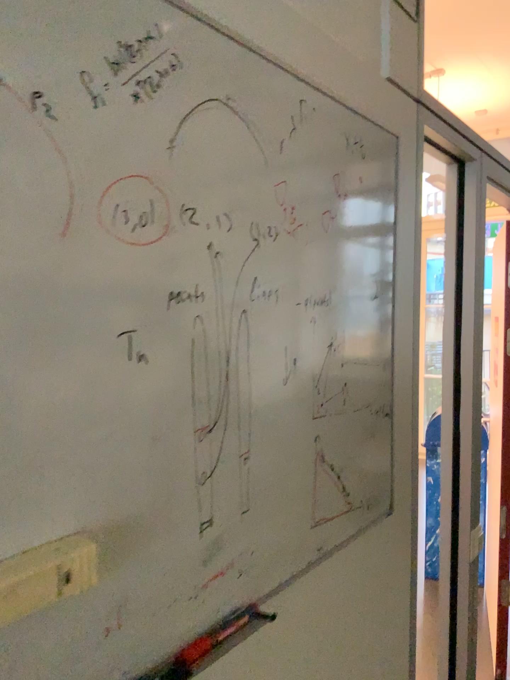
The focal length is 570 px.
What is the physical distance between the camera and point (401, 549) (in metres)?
1.22

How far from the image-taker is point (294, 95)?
0.83 meters

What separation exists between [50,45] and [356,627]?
106cm

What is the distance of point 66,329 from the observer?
53cm

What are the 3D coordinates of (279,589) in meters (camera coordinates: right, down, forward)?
(0.04, 0.37, 0.82)

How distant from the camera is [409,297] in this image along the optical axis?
1210mm

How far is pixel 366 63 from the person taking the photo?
1061 millimetres

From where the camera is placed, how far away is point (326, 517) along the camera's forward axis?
938mm

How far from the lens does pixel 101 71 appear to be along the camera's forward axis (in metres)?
0.55

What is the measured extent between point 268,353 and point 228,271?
0.46 feet

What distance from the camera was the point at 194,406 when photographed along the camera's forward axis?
0.67m

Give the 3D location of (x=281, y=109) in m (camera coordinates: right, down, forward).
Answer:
(0.04, -0.32, 0.80)

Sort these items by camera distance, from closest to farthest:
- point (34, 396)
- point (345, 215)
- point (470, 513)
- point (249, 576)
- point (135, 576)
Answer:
1. point (34, 396)
2. point (135, 576)
3. point (249, 576)
4. point (345, 215)
5. point (470, 513)

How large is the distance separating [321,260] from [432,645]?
4.51 ft

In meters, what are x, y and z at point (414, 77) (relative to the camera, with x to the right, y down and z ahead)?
(0.37, -0.60, 1.32)

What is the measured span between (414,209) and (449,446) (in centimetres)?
77

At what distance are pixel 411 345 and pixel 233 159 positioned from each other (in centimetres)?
67

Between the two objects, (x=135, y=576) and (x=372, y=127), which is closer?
(x=135, y=576)

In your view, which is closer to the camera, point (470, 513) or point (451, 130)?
point (451, 130)

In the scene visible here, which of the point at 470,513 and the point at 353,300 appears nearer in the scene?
the point at 353,300

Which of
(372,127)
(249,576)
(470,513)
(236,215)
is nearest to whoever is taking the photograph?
(236,215)

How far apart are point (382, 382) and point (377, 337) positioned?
0.30 ft

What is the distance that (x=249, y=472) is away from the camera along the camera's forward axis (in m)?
0.76
